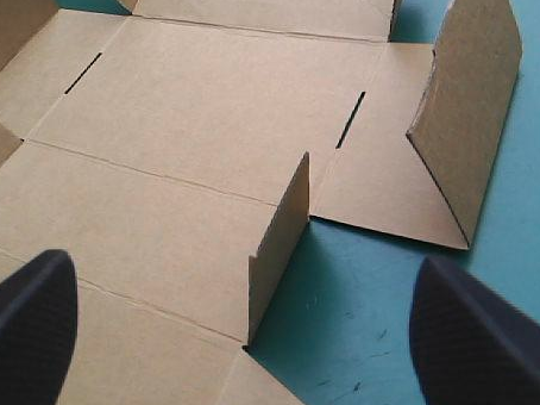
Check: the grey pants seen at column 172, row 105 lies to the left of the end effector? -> This photo doesn't show any grey pants.
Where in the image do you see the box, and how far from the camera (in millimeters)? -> column 202, row 106, 492 mm
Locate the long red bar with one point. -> I can't see the long red bar here.
